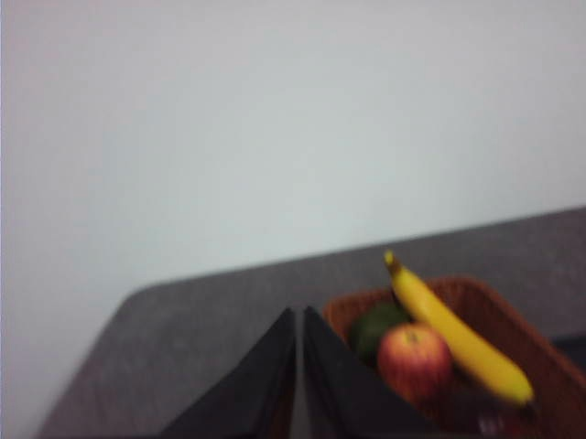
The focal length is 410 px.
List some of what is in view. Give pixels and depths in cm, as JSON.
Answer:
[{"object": "red-orange fruit", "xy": [414, 361], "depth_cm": 36.9}, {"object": "basket", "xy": [513, 320], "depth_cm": 41.6}, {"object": "dark green fruit", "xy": [375, 330], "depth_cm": 43.9}]

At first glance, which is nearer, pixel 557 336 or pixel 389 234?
pixel 557 336

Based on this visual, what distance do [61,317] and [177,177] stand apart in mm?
340

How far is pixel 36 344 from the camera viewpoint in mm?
766

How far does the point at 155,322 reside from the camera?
0.642 metres

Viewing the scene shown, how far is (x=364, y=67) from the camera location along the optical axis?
67.2cm

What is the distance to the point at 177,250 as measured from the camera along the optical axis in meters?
0.740

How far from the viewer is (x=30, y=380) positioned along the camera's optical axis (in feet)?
2.589

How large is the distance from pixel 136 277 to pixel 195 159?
244mm

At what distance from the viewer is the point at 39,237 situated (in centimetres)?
70.3

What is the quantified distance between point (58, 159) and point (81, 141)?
49 mm

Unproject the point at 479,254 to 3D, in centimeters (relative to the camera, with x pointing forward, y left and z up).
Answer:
(69.0, -29.6, -5.7)

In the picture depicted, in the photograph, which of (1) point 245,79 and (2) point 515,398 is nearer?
(2) point 515,398

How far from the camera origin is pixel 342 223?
76.0 centimetres

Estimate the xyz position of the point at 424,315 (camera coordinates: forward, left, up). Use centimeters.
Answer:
(44.5, -13.3, -10.2)

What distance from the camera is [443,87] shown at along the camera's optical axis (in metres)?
0.699

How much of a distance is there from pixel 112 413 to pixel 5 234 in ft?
1.346
